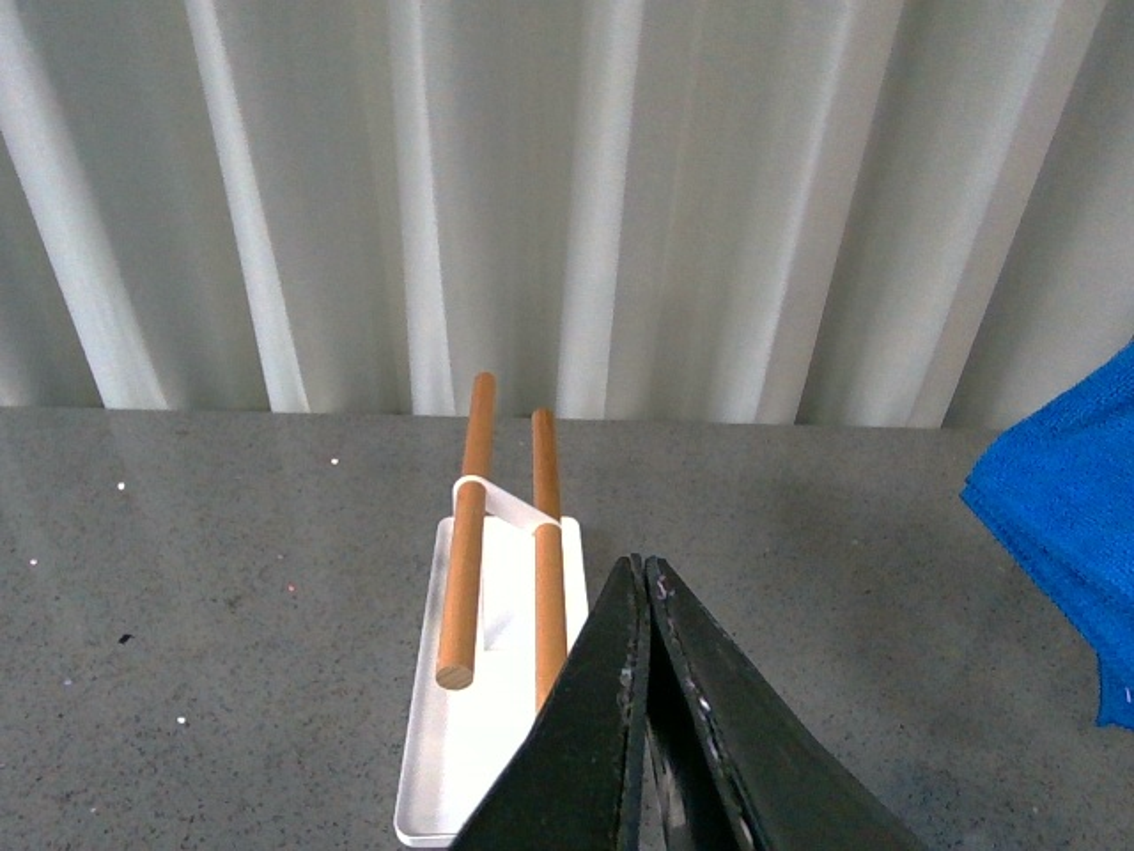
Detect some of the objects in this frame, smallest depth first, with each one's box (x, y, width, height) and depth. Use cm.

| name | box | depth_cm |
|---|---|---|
| wooden dowel | [436, 372, 60, 318] | 27.6 |
| wooden dowel | [532, 410, 35, 301] | 33.0 |
| white plastic tray | [395, 516, 193, 331] | 38.9 |

